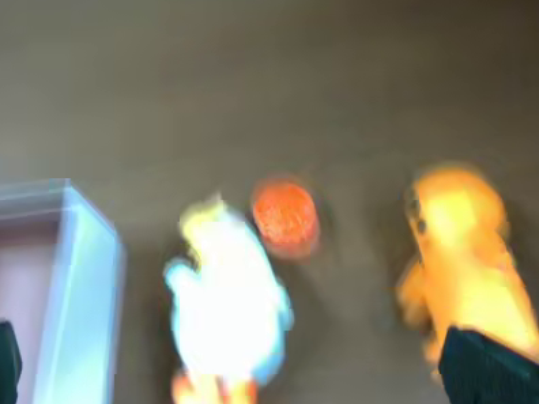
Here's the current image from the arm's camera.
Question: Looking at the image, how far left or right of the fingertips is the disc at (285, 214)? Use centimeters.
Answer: 3.5 right

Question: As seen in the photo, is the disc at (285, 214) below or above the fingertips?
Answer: above

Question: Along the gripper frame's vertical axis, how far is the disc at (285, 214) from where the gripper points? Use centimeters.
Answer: 10.5 down

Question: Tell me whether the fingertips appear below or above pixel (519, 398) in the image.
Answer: above

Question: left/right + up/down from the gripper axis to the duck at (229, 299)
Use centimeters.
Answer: 0.9 left, then 13.0 down

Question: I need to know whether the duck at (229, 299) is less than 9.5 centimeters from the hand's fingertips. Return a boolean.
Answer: false

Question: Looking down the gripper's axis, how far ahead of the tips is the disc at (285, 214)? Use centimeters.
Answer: 25.0

